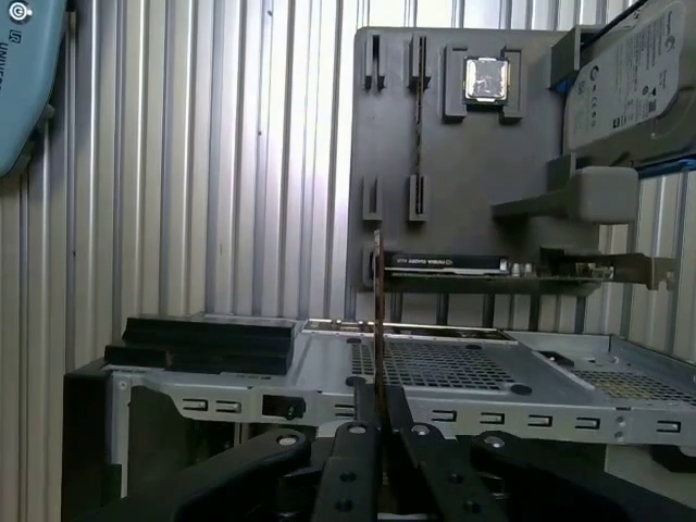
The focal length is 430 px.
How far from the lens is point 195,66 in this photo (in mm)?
349

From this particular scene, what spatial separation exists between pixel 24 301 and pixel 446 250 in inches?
13.98

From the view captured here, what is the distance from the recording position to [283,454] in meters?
0.102

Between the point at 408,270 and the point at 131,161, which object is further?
the point at 131,161

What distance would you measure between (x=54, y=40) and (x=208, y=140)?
0.126m

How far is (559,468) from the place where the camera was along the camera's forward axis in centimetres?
9.4

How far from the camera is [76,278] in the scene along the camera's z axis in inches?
14.01

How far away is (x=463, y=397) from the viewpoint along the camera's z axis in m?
0.197

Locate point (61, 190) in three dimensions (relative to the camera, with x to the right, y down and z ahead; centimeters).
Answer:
(-23.8, -6.2, 35.2)

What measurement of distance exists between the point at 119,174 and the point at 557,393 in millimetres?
355

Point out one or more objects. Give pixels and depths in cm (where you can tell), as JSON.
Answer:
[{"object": "ram", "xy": [378, 317]}, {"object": "green expansion card", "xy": [491, 266], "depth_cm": 28.3}]

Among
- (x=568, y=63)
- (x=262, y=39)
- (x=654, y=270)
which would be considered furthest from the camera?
(x=262, y=39)

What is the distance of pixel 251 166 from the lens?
35.3 centimetres

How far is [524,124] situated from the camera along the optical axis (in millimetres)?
348

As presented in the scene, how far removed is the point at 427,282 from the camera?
0.357m

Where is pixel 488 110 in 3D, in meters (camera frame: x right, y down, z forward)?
(0.114, -0.126, 0.347)

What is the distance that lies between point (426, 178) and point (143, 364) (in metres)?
0.233

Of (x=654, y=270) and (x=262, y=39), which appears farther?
(x=262, y=39)
